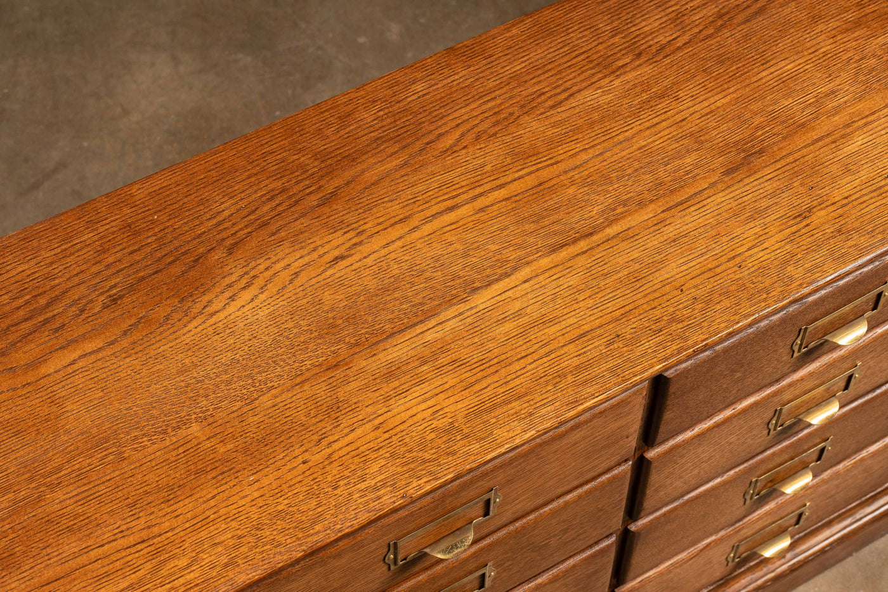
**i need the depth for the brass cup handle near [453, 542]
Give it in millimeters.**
995 millimeters

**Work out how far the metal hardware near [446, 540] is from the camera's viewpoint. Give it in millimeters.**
993 millimeters

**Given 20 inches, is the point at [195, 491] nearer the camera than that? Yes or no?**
no

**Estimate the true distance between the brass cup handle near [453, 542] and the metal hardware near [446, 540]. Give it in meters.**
0.005 meters

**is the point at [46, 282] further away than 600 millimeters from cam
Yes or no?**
yes

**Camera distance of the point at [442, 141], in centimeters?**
108.1 centimeters

